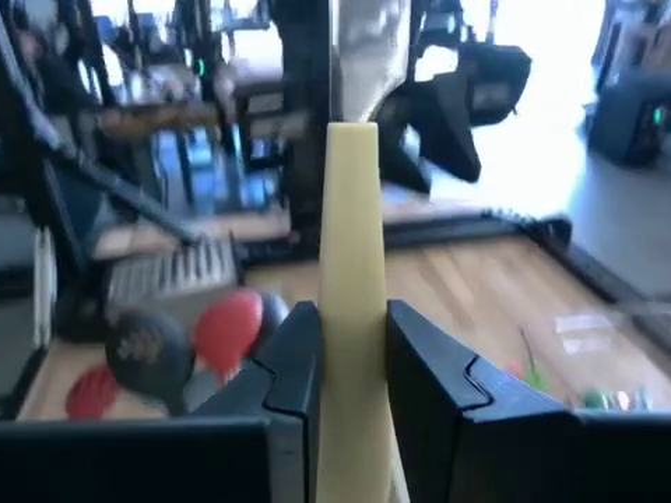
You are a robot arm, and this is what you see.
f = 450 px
[request] So how far is the spot at (512,152) from the spot at (586,92)? [metres]
[reply] They're about 1.03 m apart.
[request] If I'm looking through this camera, how far away is the spot at (144,235)? [metres]
[reply] That's 0.80 m.
[request] how much further is the spot at (615,201) than the spot at (345,421) from the cam
[metres]
[reply] Just about 2.77 m.
[request] What depth does the camera see the spot at (586,92) at? [metres]
[reply] 4.03 m.
